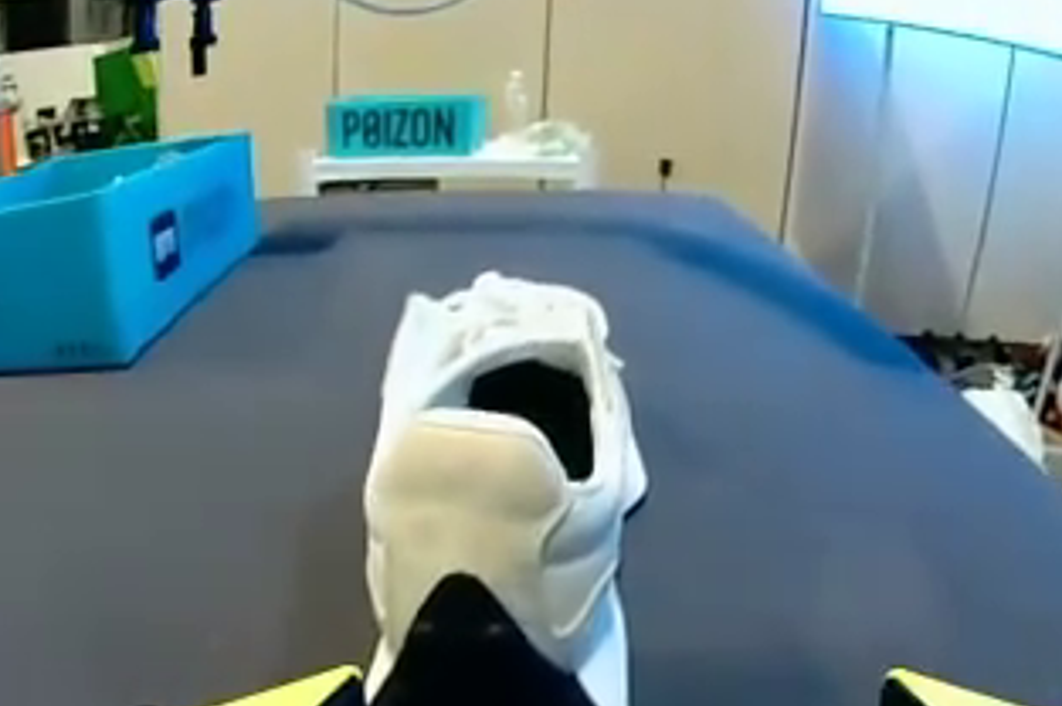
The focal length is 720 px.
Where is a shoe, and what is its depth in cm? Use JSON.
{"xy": [503, 507], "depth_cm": 17.9}
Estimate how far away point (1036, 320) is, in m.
2.505
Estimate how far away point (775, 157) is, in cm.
217.8
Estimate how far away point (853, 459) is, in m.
0.417
